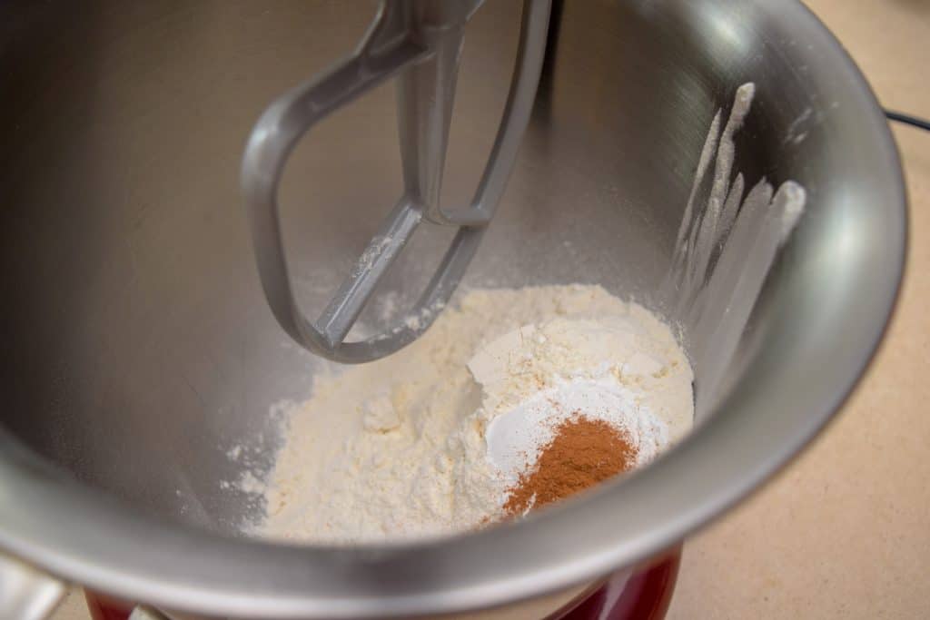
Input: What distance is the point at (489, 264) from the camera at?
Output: approximately 18.1 inches
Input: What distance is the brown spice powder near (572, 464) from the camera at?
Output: approximately 15.0 inches
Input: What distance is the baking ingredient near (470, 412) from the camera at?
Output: approximately 16.4 inches
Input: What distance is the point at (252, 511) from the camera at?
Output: approximately 16.4 inches
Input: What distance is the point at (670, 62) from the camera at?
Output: approximately 15.1 inches
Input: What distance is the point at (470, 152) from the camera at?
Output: approximately 17.5 inches
